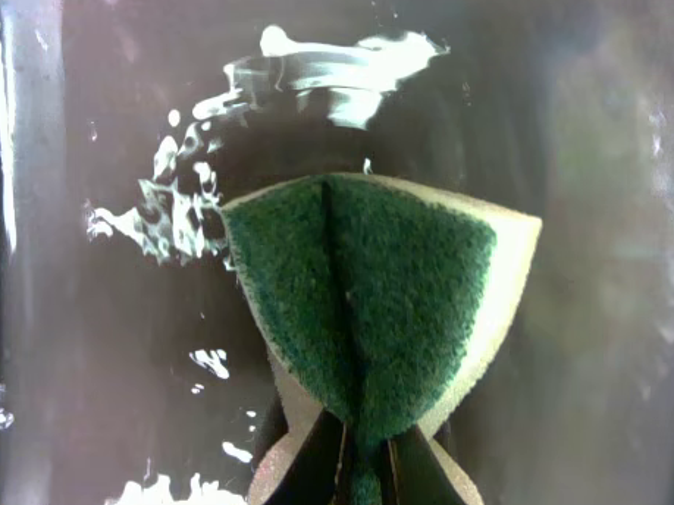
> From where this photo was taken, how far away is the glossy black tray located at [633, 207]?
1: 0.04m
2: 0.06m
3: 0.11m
3
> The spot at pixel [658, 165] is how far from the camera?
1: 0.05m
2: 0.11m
2
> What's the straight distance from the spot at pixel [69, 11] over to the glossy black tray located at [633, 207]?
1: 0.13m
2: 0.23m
1
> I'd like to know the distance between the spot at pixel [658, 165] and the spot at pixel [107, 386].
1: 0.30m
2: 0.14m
2
